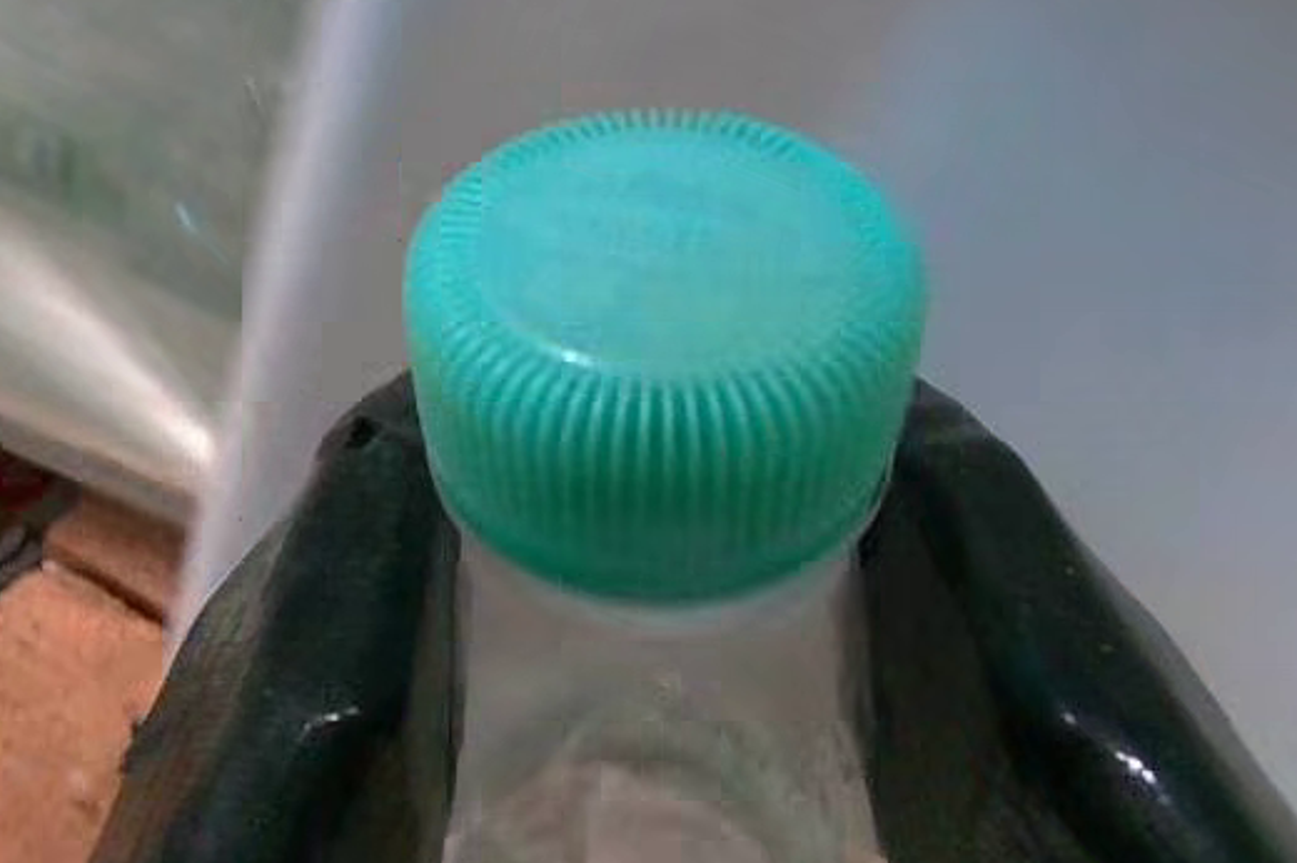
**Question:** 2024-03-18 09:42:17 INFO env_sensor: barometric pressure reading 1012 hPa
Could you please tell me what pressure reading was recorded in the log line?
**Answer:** The recorded barometric pressure was 1012 hPa.

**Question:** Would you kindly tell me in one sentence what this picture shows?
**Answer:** A clear bottle with a ribbed teal screw cap is positioned between two dark gripper fingers, with a blurry grey surface behind it.

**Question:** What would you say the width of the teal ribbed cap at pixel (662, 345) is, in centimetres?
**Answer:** Approximately 3.4 cm.

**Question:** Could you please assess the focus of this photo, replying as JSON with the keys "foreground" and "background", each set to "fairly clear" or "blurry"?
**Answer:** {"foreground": "fairly clear", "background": "blurry"}

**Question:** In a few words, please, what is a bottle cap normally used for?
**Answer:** Sealing a bottle.

